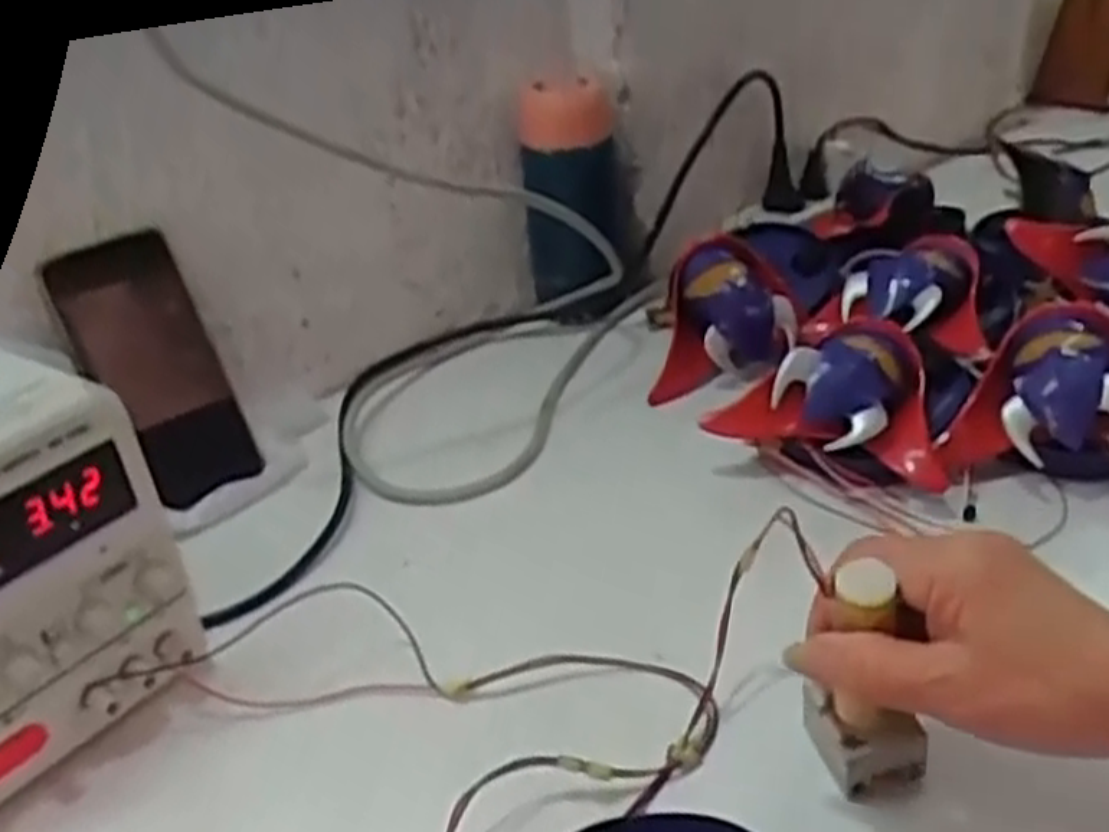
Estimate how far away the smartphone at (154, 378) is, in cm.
65.9
